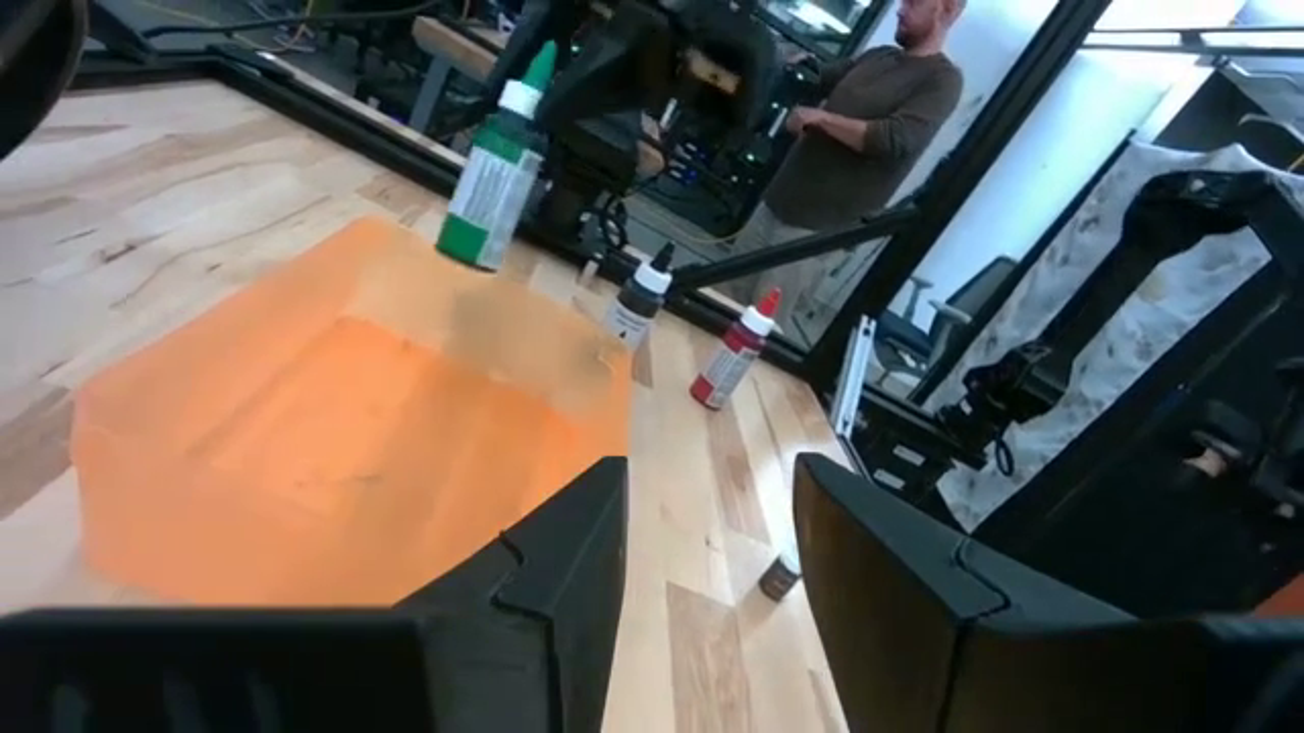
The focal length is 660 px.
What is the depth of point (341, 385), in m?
0.378
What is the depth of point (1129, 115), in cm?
323.6
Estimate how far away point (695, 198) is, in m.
3.511
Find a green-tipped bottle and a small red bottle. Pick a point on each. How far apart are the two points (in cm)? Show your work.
Green-tipped bottle: pixel (510, 145), depth ≈ 34.0 cm
Small red bottle: pixel (718, 379), depth ≈ 60.9 cm
Difference in the image plane ≈ 18.1 cm
Depth difference = 60.9 - 34.0 = 26.9 cm
Total distance = √(difference in the image plane² + depth difference²) = √(18.1² + 26.9²) = 32.4 cm
